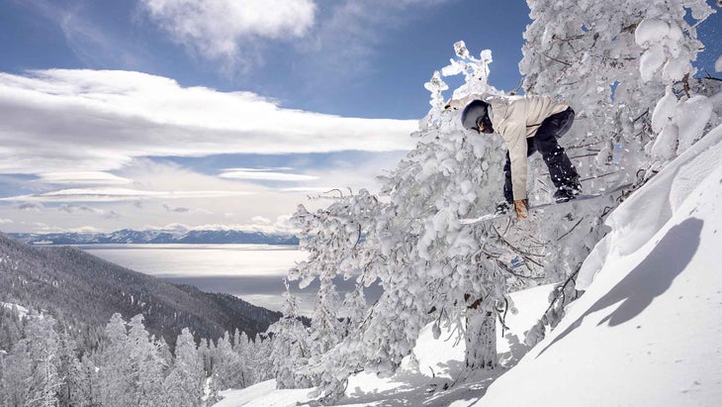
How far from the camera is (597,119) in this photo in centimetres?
678

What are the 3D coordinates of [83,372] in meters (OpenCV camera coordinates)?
(-42.19, 25.72, 61.75)

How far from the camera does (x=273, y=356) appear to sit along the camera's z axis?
27.0 m

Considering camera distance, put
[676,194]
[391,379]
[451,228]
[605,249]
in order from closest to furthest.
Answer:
[676,194], [605,249], [451,228], [391,379]

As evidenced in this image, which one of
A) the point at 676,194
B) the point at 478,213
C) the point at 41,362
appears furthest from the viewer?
the point at 41,362

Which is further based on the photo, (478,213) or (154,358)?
(154,358)

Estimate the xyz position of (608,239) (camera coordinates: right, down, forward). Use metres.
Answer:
(2.58, 0.37, 4.23)

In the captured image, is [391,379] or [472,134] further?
[391,379]

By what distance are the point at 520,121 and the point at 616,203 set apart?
70.9 inches

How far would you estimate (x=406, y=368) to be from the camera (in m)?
10.7

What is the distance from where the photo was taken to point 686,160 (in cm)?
347

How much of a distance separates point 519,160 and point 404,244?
7.63ft

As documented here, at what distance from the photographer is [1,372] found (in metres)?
65.9

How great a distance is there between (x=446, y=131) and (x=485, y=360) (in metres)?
4.46

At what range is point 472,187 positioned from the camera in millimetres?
5270

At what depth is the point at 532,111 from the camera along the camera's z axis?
4.96 meters

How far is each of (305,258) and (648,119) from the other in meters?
5.86

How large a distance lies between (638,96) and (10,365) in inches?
3149

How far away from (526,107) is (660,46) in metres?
1.41

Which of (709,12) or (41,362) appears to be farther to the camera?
(41,362)

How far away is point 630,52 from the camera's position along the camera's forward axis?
5734 mm

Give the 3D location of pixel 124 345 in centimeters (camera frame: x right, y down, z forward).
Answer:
(-3449, 2059, 5912)

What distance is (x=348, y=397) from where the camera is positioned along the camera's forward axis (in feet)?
30.0
